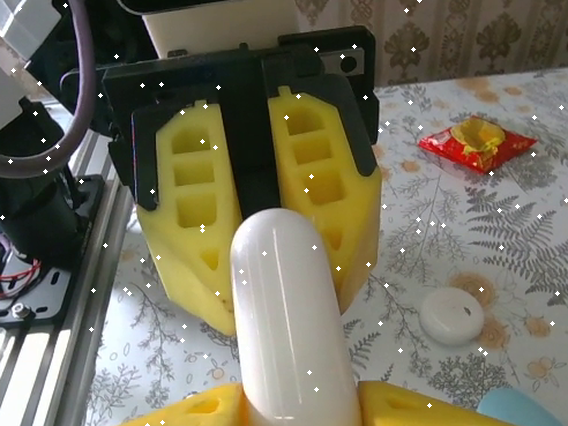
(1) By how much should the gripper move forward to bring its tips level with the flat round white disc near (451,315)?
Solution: 22.0 cm
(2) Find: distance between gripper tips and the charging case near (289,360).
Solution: 1.8 cm
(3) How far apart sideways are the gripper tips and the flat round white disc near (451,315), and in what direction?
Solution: right: 12.1 cm
